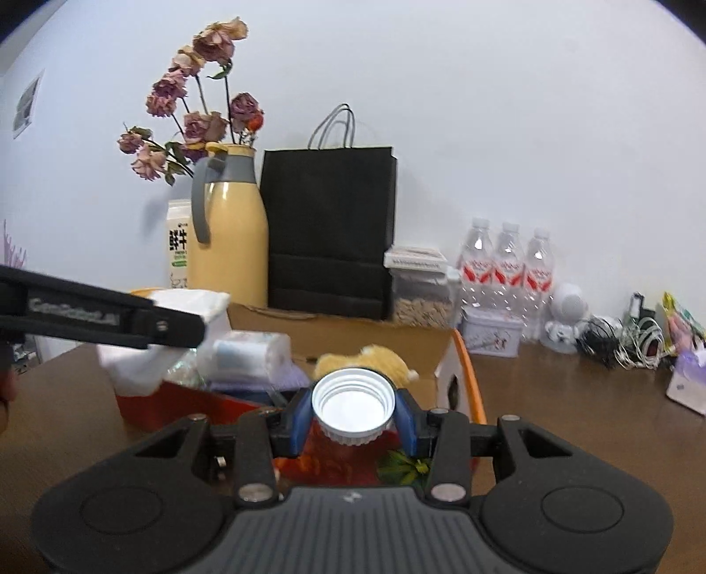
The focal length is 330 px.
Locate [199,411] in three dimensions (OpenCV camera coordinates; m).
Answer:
(-0.119, 0.071, 0.226)

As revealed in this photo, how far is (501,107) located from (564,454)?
68.9cm

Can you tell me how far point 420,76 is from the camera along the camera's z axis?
53.2cm

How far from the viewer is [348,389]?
0.416 feet

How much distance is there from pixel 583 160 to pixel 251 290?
0.699 metres

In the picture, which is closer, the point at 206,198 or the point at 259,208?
the point at 206,198

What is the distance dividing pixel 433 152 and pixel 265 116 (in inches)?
15.10

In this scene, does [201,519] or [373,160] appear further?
[373,160]

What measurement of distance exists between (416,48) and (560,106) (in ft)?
1.073

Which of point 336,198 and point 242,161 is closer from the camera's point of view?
point 242,161

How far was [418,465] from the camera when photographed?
20.2cm

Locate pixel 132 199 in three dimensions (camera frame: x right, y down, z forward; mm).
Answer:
(-654, -353, 761)

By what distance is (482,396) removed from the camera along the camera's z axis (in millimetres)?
384

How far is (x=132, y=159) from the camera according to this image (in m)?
0.728

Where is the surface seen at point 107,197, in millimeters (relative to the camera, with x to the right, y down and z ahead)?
(-790, -390, 782)

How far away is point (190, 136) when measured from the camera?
45.8 cm

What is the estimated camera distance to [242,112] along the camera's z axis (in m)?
0.451

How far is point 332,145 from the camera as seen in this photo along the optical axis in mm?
615

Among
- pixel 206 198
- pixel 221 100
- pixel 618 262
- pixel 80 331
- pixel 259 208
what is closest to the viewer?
pixel 80 331

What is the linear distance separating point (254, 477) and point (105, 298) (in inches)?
3.43

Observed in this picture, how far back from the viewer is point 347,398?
12.4 centimetres

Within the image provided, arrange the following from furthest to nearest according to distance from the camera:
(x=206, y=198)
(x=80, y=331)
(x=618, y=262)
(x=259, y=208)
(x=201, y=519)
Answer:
1. (x=618, y=262)
2. (x=259, y=208)
3. (x=206, y=198)
4. (x=80, y=331)
5. (x=201, y=519)

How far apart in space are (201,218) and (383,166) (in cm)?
29.5
